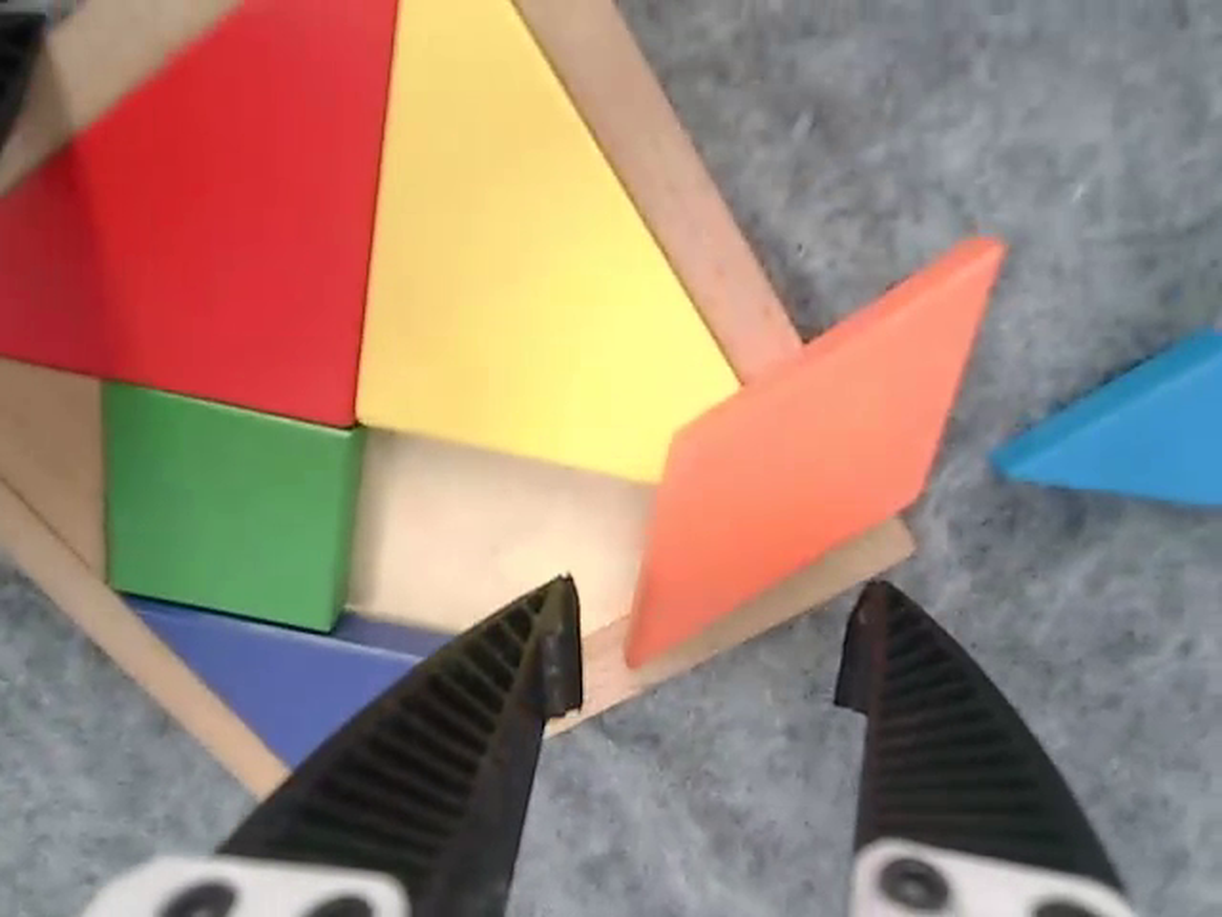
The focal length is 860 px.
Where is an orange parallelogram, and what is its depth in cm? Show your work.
Position in the image: (800, 447)
Endpoints: (762, 371), (865, 530)
Span in pixels = sqrt((865 - 762)**2 + (530 - 371)**2) = 189 px
Physical span ~ 3.2 cm
Distance = focal length * physical span / span in pixels = 860 * 3.2 / 189 = 14.6 cm
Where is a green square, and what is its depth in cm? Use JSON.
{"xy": [220, 497], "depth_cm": 14.8}
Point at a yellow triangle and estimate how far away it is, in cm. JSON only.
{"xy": [518, 249], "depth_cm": 13.1}
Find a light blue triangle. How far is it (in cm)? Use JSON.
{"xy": [1127, 419], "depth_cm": 13.6}
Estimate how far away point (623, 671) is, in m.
0.162
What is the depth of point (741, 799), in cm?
17.3
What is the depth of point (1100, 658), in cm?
16.2
